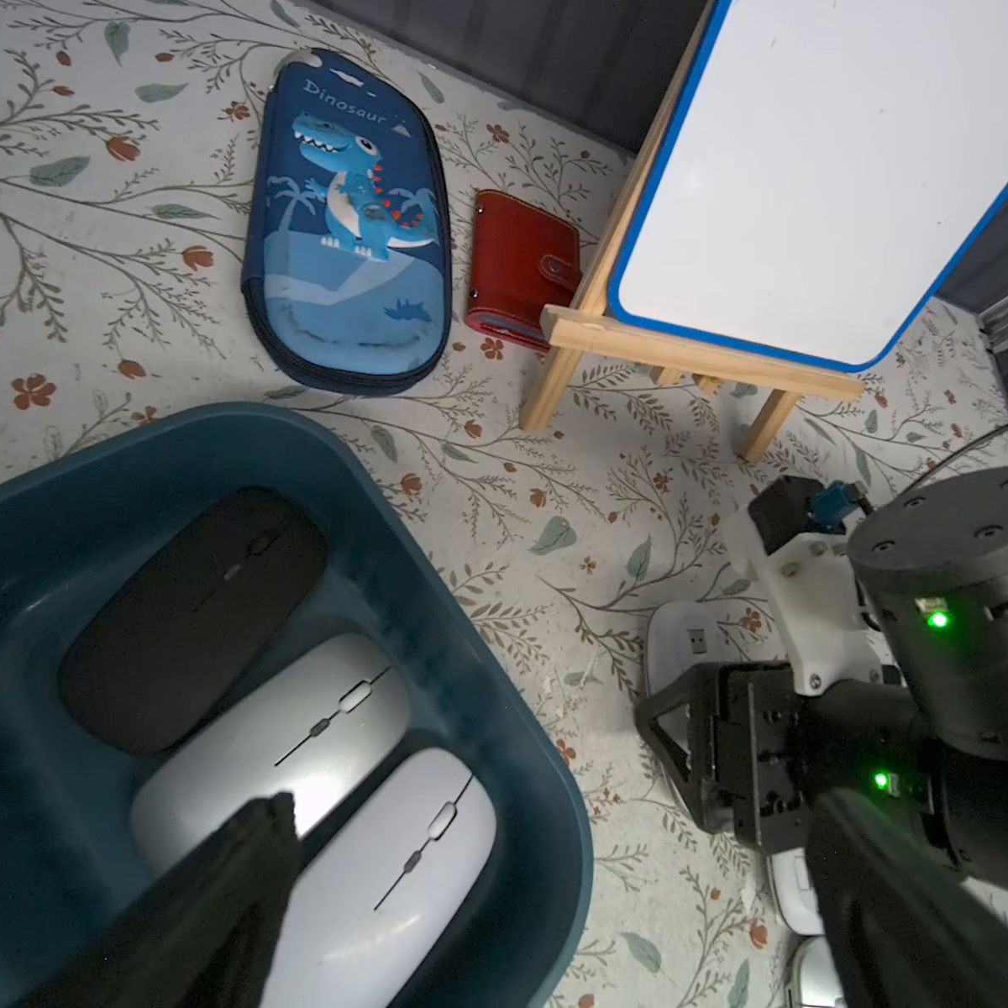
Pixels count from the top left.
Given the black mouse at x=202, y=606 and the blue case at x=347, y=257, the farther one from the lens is the blue case.
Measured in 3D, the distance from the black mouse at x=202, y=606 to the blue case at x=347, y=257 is 18.8 cm.
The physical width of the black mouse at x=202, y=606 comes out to 5.6 cm.
